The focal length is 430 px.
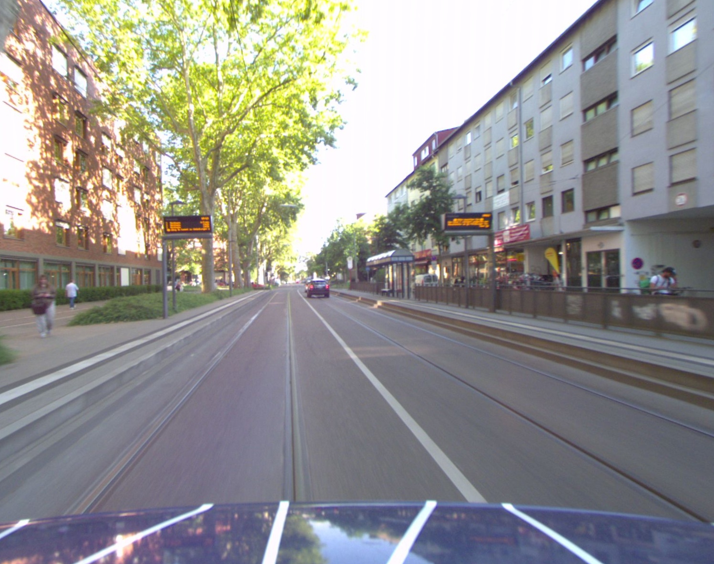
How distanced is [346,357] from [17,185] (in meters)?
25.7

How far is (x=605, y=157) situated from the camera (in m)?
25.1

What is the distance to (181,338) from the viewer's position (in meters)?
9.67

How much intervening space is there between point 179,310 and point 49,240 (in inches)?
661

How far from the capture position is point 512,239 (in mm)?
31186

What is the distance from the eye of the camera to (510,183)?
1348 inches

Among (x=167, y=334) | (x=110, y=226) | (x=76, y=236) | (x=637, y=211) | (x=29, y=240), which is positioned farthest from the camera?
(x=110, y=226)

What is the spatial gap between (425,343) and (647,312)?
14.7ft

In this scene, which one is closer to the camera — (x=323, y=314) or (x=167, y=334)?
(x=167, y=334)

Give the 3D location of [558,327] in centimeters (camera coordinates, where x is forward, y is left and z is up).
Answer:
(1267, -515, -121)

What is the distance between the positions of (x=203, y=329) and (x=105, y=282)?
3069cm

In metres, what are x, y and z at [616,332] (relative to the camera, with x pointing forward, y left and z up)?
(10.68, -5.51, -1.12)

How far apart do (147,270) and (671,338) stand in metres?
49.0

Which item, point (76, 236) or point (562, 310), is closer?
point (562, 310)

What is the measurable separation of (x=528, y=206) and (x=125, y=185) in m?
36.3

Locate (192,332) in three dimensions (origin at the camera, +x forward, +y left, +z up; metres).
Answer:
(10.97, 4.47, -1.34)

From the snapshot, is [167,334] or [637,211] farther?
[637,211]

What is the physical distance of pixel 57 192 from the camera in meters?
27.6

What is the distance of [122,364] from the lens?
21.6ft

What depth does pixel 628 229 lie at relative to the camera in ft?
77.1

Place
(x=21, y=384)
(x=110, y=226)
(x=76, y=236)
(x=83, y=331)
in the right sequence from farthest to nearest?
(x=110, y=226) > (x=76, y=236) > (x=83, y=331) > (x=21, y=384)

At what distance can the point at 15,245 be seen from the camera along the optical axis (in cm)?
2275

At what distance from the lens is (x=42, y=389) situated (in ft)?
16.3
